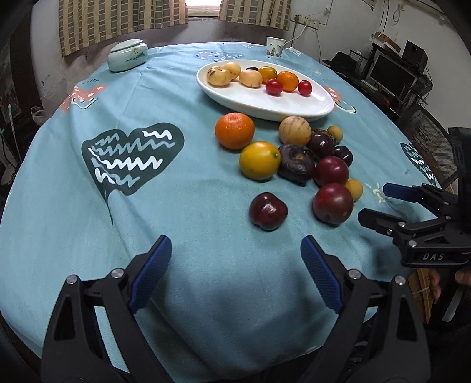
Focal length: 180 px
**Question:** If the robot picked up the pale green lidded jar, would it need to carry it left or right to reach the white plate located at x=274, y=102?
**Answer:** Right

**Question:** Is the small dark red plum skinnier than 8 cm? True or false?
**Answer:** True

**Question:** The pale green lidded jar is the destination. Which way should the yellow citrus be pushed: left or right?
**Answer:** Left

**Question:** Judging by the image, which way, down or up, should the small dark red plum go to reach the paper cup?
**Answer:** Up

